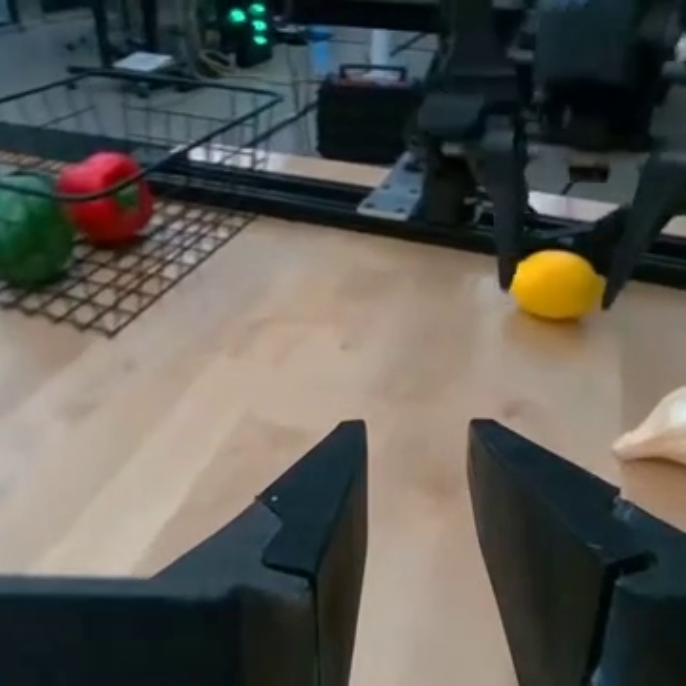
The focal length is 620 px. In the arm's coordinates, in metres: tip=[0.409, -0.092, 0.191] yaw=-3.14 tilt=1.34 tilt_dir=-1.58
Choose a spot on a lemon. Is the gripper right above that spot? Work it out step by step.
Lemon: at (557, 286)
Going straight down, the gripper lands: below the picture
Offset right in the picture ≈ 0.150 m
Offset up in the picture ≈ 0.350 m
Picture right, in the arm's axes = (cos(yaw), sin(yaw)) = (cos(-3.14), sin(-3.14)) = (-1.000, -0.002)
Picture up, in the arm's axes = (-sin(yaw), cos(yaw)) = (0.002, -1.000)
Move = offset right * picture right + offset up * picture up = 0.150 * (-1.000, -0.002) + 0.350 * (0.002, -1.000) = (-0.149, -0.350) m
Target = tip + move = (0.409, -0.092) + (-0.149, -0.350) = (0.260, -0.442) m
Length of the move = sqrt((-0.149)^2 + (-0.350)^2) = 0.380 m
Lined up (within 0.02 m)? 0.380 >= 0.02, so no
